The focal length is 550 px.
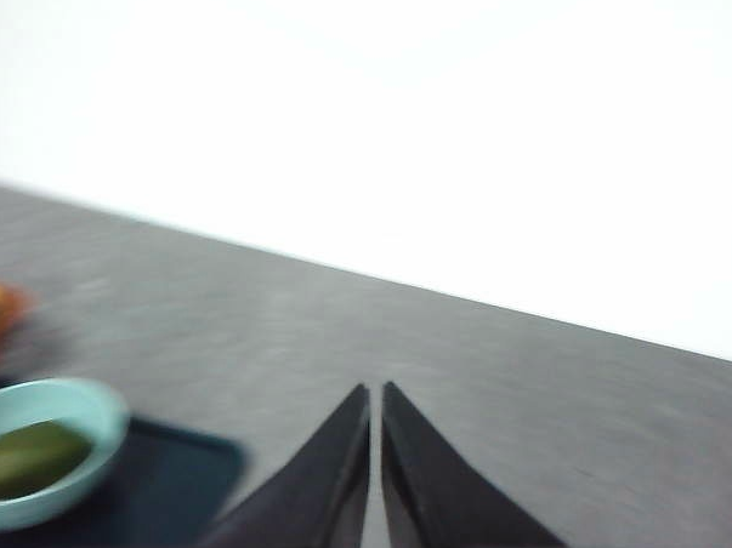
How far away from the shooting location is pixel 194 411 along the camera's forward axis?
51.9 centimetres

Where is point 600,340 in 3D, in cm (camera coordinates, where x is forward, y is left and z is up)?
(72.7, -31.1, -8.8)

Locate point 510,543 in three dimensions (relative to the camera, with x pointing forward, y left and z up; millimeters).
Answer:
(66, -17, -32)

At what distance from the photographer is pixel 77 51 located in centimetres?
77.9

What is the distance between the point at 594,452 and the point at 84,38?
2.720 feet

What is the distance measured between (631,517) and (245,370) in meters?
0.387

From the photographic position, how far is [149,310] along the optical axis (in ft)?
2.144

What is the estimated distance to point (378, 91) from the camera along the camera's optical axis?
0.694m

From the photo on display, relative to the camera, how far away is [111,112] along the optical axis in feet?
2.643

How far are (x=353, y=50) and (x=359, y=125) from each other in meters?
0.091

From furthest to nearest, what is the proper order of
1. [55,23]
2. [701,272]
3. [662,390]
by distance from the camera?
1. [55,23]
2. [701,272]
3. [662,390]

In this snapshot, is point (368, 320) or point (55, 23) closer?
point (368, 320)

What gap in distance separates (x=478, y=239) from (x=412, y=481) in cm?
68.0

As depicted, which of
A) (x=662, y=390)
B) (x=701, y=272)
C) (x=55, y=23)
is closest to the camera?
(x=662, y=390)

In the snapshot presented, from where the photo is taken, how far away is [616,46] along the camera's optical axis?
607mm

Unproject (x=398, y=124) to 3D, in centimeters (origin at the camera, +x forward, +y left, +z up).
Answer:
(70.5, -4.2, 19.4)

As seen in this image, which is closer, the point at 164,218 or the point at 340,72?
the point at 340,72

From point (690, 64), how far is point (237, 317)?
0.587m

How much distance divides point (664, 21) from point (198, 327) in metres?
0.616

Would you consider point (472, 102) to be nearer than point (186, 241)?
Yes

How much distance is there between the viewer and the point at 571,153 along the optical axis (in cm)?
66.6

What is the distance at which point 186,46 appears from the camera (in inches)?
28.92

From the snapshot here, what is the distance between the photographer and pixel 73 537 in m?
0.390
